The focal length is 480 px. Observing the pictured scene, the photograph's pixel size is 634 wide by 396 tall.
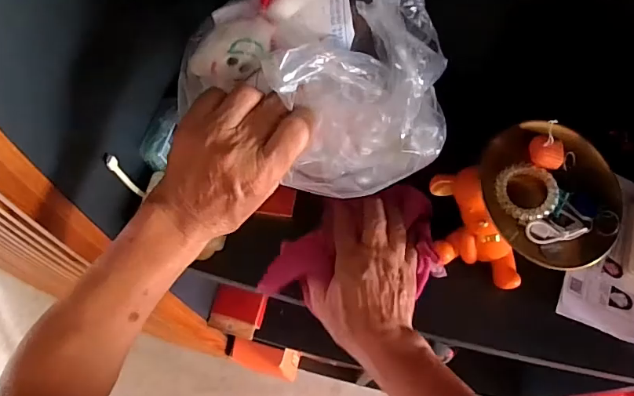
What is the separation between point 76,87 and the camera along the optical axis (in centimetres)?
38.8

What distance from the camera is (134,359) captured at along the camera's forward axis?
1364 millimetres

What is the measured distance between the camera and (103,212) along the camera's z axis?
468 mm

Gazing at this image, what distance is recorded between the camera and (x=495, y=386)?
850 millimetres

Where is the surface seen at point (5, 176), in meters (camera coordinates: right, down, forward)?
(-0.235, -0.020, 0.309)

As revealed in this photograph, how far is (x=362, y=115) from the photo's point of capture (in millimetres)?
340

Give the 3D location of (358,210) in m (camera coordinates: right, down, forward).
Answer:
(0.043, 0.013, 0.500)

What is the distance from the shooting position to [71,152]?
0.397 metres

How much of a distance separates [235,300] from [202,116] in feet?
2.022

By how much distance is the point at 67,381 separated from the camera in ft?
0.954

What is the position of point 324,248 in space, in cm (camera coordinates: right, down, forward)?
(0.7, 5.1, 48.8)

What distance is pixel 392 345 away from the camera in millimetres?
411

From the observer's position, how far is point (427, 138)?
1.115ft
